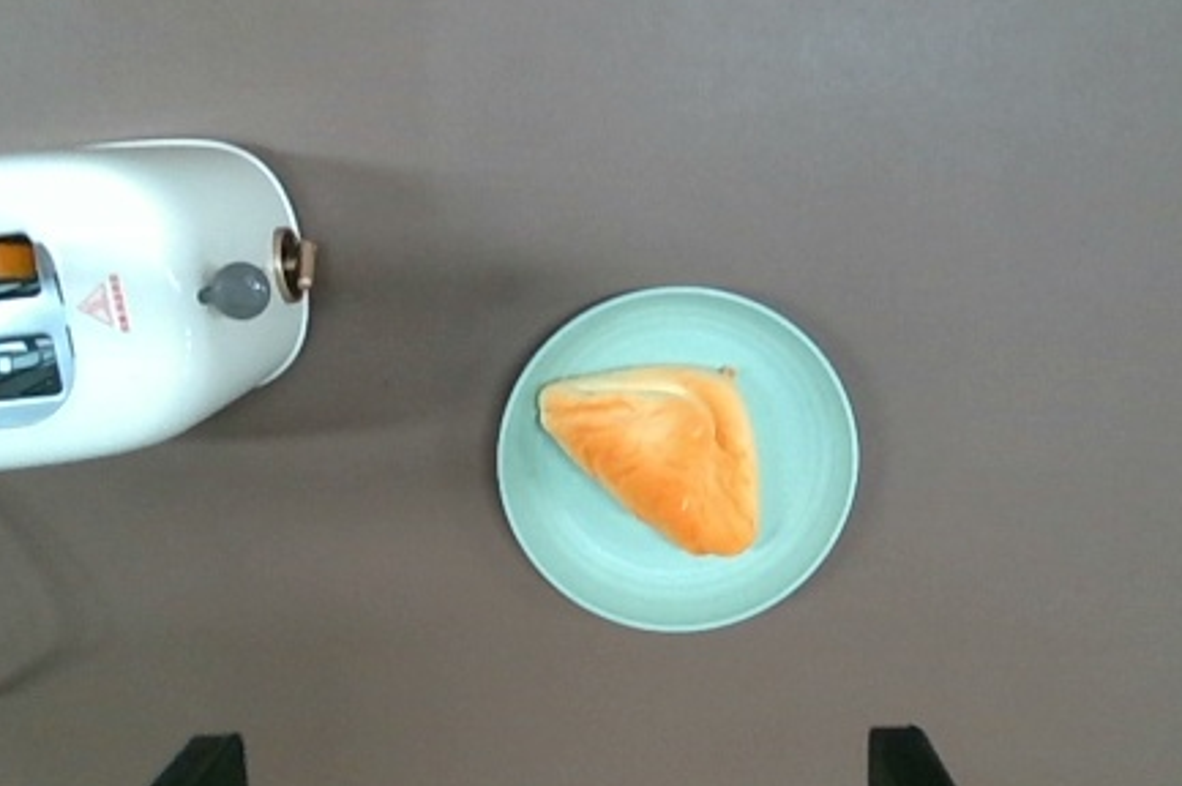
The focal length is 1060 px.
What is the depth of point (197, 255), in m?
0.440
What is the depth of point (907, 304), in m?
0.590
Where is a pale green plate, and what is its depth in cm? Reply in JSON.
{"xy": [607, 560], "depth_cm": 60.9}
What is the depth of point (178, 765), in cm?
13.5
